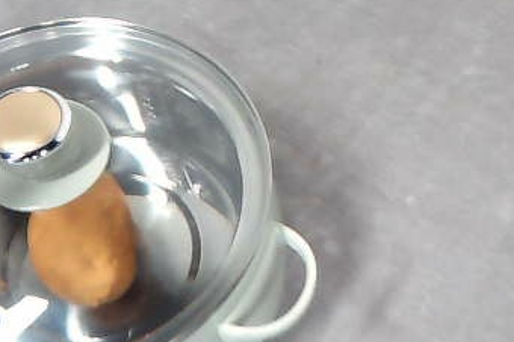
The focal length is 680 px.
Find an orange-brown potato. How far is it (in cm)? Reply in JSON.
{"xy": [85, 245], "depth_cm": 40.4}
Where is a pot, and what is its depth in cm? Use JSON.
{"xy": [272, 292], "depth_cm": 39.5}
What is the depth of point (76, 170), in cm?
35.0
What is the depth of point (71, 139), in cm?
34.0
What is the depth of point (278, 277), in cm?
39.7
